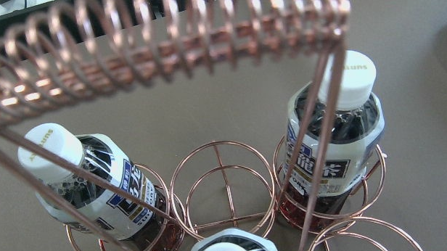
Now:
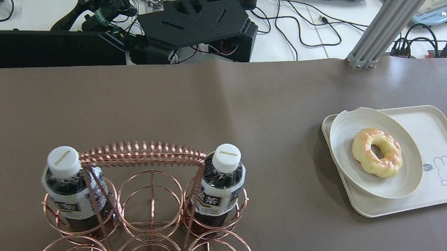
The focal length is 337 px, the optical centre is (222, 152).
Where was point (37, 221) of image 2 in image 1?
[83, 245]
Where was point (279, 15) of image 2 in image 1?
out of view
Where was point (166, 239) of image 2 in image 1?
hidden
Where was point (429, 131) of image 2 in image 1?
out of view
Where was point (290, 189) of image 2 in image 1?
[432, 130]
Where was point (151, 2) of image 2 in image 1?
out of view
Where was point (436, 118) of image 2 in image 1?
out of view
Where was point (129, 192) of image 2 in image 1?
[193, 183]
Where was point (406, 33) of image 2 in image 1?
out of view
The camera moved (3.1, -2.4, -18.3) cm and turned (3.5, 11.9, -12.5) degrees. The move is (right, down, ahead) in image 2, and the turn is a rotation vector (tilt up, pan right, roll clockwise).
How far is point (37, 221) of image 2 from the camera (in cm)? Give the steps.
Same point in image 1: (83, 245)
Lens distortion: small
Corrected for the turn = (83, 245) rotated by (-3.5, -11.9, 12.5) degrees = (-34, 235)
Shift in x = -34 − 37 = -71 px
Pixels from centre = -34 − 222 = -256 px
Depth = (focal length × move right − pixels from centre × move ahead) / shift = (337 × 3.1 − (-256) × (-18.3)) / (-71) = (1044.7 − 4684.8) / (-71) = -3640.1 / (-71) = 51.3 cm
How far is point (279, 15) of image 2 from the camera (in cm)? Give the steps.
Same point in image 1: out of view, so can't triangulate
Estimated depth ≈ 100.1 cm
